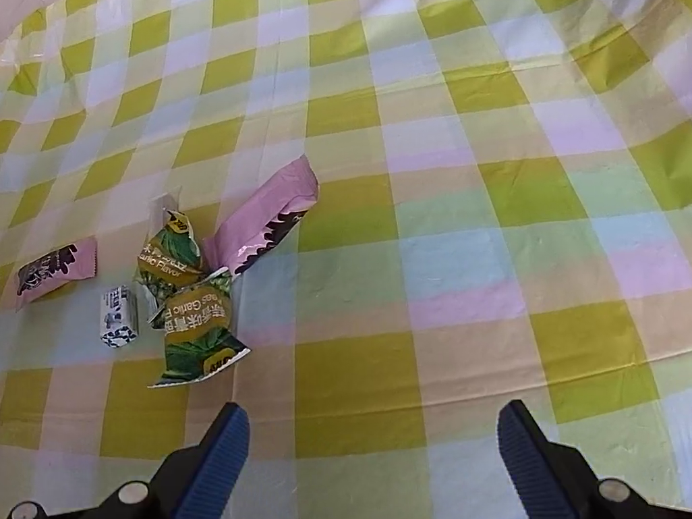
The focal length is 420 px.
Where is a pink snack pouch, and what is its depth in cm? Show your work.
Location: (258, 225)
Endpoints: (246, 200), (283, 238)
Span in the image = sqrt((283 - 246)^2 + (238 - 200)^2) = 53 px
Physical span ≈ 2.8 cm
Depth = focal length * physical span / span in the image = 420 * 2.8 / 53 = 22.2 cm
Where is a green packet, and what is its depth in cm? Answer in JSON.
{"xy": [198, 317], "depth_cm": 19.1}
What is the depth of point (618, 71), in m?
0.244
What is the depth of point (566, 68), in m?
0.274
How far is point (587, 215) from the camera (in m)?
0.219
